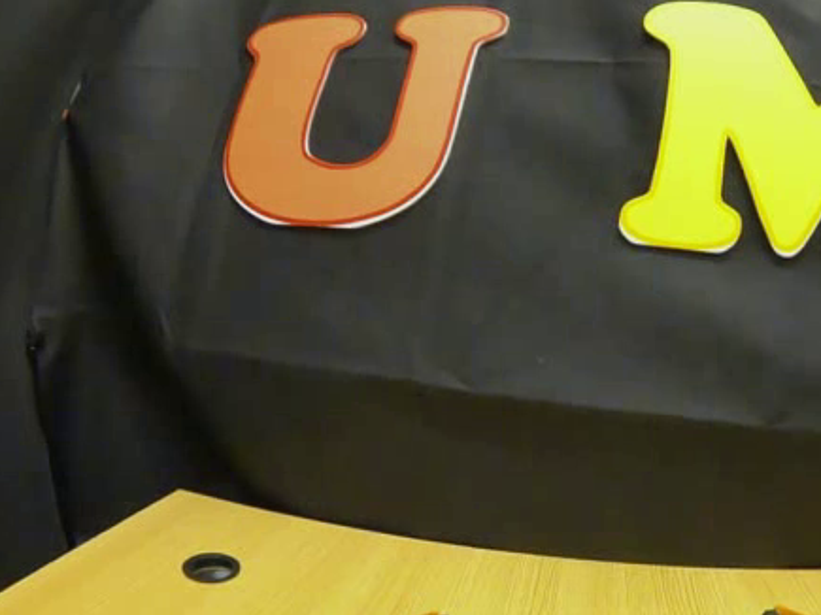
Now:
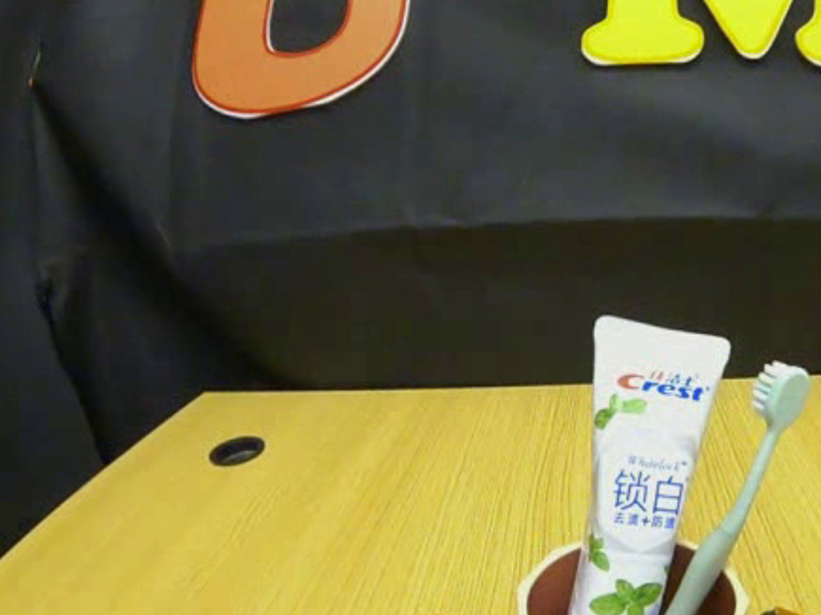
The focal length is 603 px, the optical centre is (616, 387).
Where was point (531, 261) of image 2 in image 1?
[531, 434]
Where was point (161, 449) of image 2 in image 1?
[132, 545]
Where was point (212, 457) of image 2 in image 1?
[185, 567]
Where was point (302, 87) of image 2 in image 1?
[332, 205]
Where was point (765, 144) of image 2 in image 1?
[781, 345]
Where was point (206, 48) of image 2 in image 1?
[243, 133]
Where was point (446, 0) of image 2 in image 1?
[493, 138]
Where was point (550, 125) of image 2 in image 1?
[573, 299]
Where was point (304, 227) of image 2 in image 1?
[310, 354]
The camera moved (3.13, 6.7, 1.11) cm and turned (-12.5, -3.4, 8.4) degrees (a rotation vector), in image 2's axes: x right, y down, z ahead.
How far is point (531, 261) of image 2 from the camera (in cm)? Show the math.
Match in image 1: (531, 434)
Lens distortion: too large to triangulate
Estimated depth ≈ 52.3 cm
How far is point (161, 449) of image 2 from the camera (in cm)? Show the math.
Match in image 1: (132, 545)
Lens distortion: too large to triangulate
Estimated depth ≈ 43.0 cm
